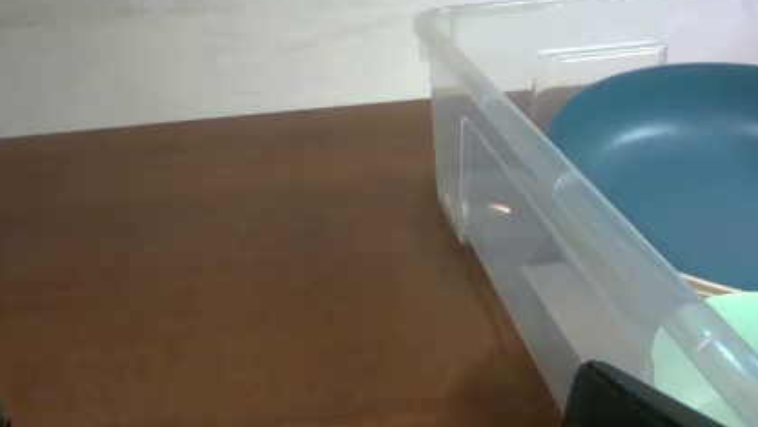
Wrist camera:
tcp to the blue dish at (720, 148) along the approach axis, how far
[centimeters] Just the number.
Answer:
28.9
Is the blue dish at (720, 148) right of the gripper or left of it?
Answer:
right
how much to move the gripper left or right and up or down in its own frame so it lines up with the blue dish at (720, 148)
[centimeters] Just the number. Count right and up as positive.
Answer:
28.2, -7.5
